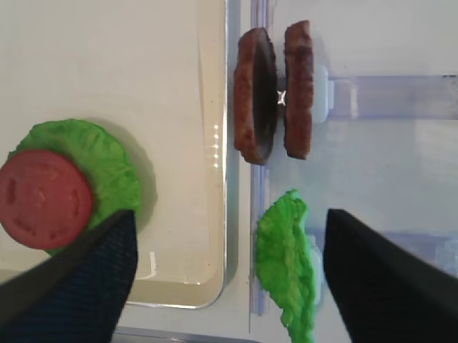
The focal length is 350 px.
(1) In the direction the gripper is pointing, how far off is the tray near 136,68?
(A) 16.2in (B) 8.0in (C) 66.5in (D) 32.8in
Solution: B
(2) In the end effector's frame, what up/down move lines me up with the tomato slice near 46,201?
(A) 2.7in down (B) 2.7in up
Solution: A
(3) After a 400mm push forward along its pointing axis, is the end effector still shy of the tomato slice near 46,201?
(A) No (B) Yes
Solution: A
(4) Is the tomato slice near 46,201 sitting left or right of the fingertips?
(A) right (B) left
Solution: B
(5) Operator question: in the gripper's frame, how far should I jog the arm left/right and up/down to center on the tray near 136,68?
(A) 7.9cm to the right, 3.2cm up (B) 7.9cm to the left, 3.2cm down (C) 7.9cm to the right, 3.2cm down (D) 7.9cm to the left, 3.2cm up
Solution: D
